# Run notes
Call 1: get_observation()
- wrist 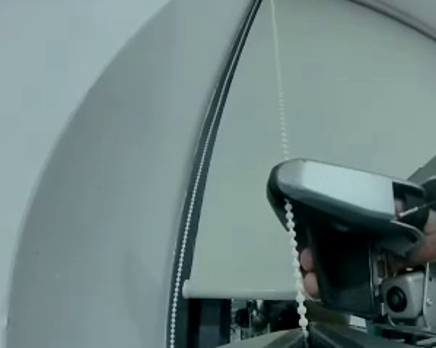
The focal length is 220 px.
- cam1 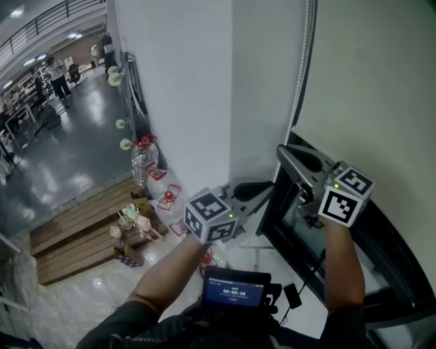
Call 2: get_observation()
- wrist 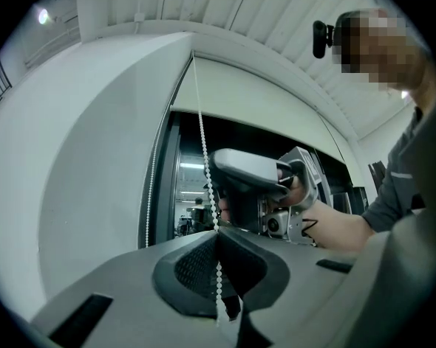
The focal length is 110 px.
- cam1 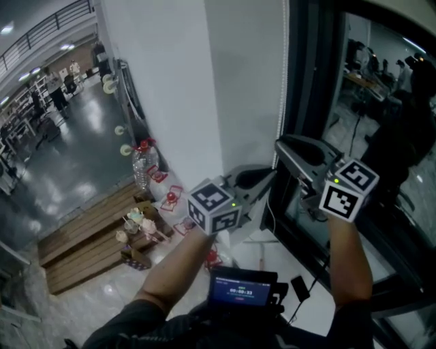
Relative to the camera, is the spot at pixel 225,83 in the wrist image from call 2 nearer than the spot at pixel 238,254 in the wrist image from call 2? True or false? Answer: False
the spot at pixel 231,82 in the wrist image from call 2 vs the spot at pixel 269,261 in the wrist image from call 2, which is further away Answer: Given the spot at pixel 231,82 in the wrist image from call 2 and the spot at pixel 269,261 in the wrist image from call 2, the farther one from the lens is the spot at pixel 231,82 in the wrist image from call 2.
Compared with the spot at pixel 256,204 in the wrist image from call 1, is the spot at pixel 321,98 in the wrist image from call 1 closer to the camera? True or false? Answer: False
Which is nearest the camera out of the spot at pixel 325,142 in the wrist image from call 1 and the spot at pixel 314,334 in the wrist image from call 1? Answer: Measured from the camera, the closer of the spot at pixel 325,142 in the wrist image from call 1 and the spot at pixel 314,334 in the wrist image from call 1 is the spot at pixel 314,334 in the wrist image from call 1.
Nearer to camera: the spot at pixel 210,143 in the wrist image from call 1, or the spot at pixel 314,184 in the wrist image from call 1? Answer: Between the spot at pixel 210,143 in the wrist image from call 1 and the spot at pixel 314,184 in the wrist image from call 1, the one closer to the camera is the spot at pixel 314,184 in the wrist image from call 1.
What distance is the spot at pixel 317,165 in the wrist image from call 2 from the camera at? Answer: The estimated depth of the spot at pixel 317,165 in the wrist image from call 2 from the camera is 569 mm.
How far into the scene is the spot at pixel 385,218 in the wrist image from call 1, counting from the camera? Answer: Along the camera's viewing axis, the spot at pixel 385,218 in the wrist image from call 1 is 109 mm out.
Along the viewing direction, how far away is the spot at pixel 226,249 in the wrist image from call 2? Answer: Measured from the camera, the spot at pixel 226,249 in the wrist image from call 2 is 85 mm away.
